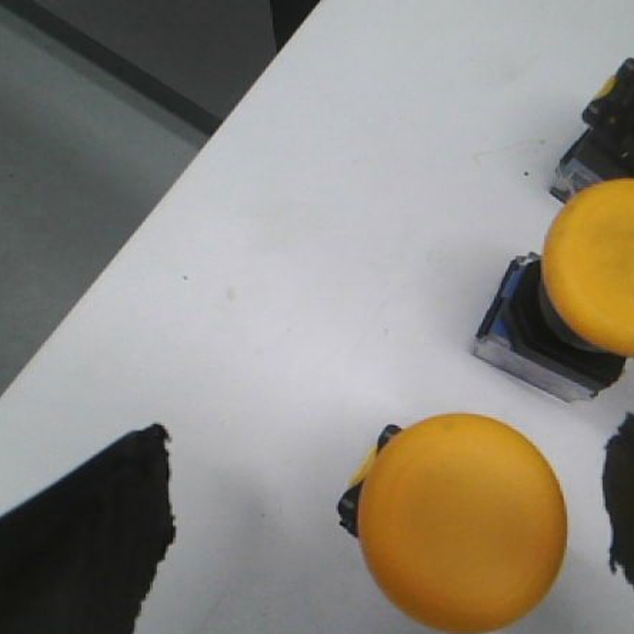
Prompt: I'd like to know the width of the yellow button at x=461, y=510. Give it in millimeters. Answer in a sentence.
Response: A grasp on the yellow button at x=461, y=510 requires a jaw opening of about 38 mm.

